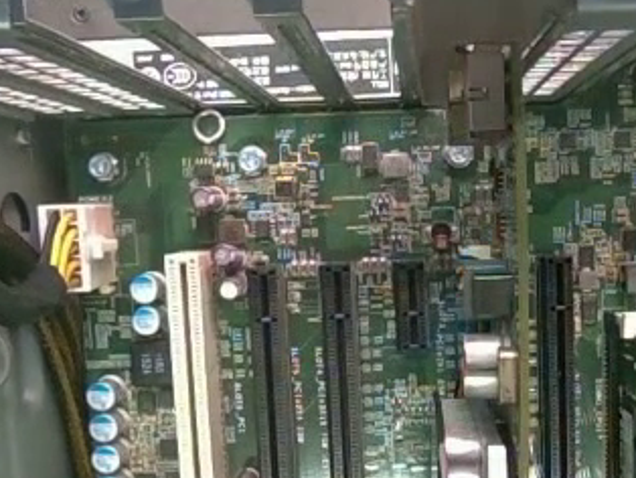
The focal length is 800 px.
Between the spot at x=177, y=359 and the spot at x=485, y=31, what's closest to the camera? the spot at x=485, y=31
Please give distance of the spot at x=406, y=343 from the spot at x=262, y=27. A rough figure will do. 5 inches
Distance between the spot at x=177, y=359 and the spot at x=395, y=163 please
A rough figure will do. 3 inches
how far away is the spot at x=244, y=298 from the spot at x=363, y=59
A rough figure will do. 4 inches
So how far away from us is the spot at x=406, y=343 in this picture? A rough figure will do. 9 inches
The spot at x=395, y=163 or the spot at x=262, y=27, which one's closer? the spot at x=262, y=27
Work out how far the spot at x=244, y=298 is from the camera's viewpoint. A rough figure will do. 9 inches
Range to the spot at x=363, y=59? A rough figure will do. 7 inches
